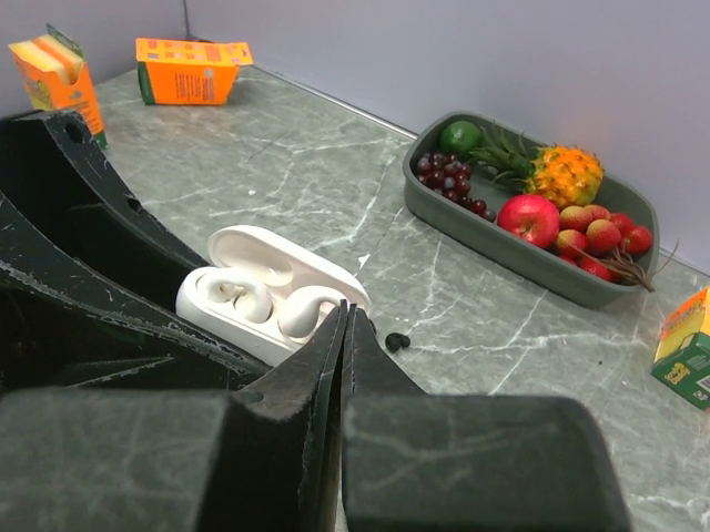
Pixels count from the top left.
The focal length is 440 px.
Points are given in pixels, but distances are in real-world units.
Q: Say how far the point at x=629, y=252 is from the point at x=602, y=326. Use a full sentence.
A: In the real scene, the point at x=629, y=252 and the point at x=602, y=326 are separated by 0.11 m, point to point.
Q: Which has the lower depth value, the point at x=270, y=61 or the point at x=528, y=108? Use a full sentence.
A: Between the point at x=270, y=61 and the point at x=528, y=108, the one that comes first in depth is the point at x=528, y=108.
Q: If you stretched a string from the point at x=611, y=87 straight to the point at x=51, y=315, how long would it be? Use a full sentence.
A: The point at x=51, y=315 lies at a distance from the point at x=611, y=87 of about 0.69 m.
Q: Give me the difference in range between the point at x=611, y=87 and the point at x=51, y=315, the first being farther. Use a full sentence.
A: The depth of the point at x=611, y=87 exceeds that of the point at x=51, y=315 by 0.47 m.
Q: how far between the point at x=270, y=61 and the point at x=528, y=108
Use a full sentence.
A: The 3D distance between the point at x=270, y=61 and the point at x=528, y=108 comes to 0.47 m.
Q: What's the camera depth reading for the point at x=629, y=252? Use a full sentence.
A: In camera coordinates, the point at x=629, y=252 has a depth of 0.58 m.
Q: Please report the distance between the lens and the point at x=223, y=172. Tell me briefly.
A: The point at x=223, y=172 sits 0.59 m from the camera.
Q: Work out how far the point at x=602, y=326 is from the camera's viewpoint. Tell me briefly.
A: The depth of the point at x=602, y=326 is 0.55 m.
